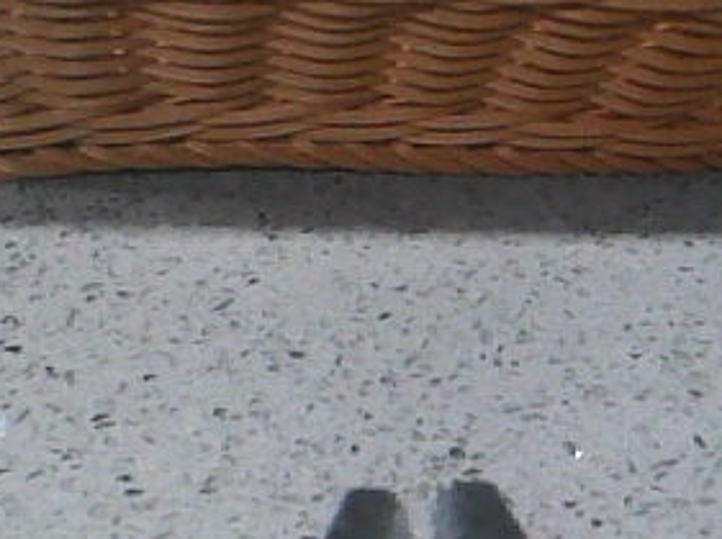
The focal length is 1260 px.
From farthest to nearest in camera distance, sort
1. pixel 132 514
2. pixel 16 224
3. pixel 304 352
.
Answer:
1. pixel 16 224
2. pixel 304 352
3. pixel 132 514

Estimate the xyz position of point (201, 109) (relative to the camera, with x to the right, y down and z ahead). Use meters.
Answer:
(-0.029, -0.029, 0.232)

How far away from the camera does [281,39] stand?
21.6 centimetres

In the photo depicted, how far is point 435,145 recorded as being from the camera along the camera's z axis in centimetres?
24.1

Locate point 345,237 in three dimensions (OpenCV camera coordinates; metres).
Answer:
(-0.003, -0.006, 0.234)

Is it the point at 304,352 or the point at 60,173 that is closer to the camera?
the point at 304,352

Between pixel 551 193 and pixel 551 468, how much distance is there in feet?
0.253

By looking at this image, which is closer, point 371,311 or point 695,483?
point 695,483

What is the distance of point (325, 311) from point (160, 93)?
50 mm

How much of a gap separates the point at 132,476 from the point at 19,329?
1.57 inches

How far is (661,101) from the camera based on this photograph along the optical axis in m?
0.230

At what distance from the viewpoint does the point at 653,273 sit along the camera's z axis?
22.9 cm

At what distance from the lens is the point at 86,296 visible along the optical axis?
0.712 ft

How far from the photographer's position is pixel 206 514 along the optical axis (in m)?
0.177

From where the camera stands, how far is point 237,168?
0.827 ft

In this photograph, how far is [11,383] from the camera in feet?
0.650

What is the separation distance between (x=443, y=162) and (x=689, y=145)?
48 mm

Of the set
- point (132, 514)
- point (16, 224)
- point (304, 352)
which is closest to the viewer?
point (132, 514)

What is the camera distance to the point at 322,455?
0.187 meters

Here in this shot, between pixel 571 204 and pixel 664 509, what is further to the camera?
pixel 571 204

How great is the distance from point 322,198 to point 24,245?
5.6 cm

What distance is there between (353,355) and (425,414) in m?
0.018

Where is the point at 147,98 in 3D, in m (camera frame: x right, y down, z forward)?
(-0.038, -0.031, 0.231)
